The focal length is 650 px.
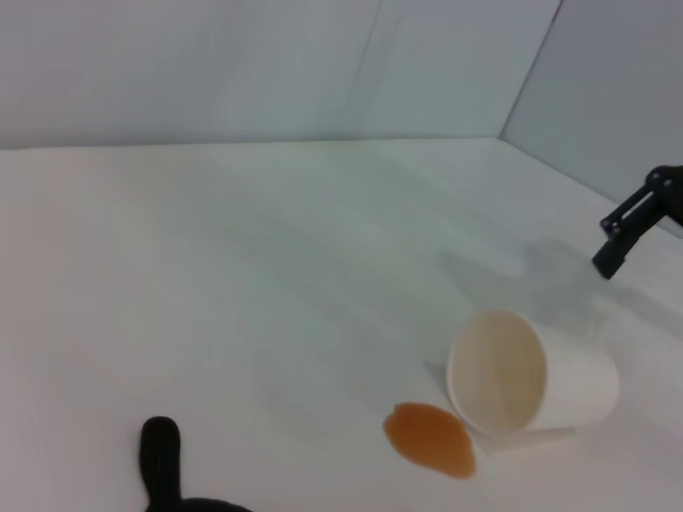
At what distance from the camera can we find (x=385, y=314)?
44.9 cm

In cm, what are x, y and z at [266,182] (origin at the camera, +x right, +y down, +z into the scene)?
(-5.9, -6.6, 56.6)

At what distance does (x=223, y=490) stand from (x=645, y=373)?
374mm

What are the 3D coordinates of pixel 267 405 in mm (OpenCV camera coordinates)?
(-34, 75, 332)

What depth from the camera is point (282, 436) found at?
0.317 meters

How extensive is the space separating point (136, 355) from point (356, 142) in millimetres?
483

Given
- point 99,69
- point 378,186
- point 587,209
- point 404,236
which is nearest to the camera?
point 99,69

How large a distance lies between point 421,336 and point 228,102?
0.977ft

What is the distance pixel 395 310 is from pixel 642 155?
1.941ft

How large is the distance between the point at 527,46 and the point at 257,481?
0.812m

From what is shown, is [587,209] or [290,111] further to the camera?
[587,209]

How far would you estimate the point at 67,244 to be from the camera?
0.388 meters

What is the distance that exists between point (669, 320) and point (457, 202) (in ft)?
0.773

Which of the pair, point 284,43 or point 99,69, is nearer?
point 99,69

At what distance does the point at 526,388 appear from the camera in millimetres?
369

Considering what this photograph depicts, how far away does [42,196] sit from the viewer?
42.3 cm

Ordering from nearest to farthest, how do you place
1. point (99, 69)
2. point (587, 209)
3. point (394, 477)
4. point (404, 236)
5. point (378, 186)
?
1. point (394, 477)
2. point (99, 69)
3. point (404, 236)
4. point (378, 186)
5. point (587, 209)

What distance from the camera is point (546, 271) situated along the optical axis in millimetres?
622

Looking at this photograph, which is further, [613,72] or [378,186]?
[613,72]

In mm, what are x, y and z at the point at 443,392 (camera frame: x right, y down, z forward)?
(66, 81, 396)

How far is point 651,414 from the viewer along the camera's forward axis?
0.464 metres

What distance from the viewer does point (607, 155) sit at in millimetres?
915

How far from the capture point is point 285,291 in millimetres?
429
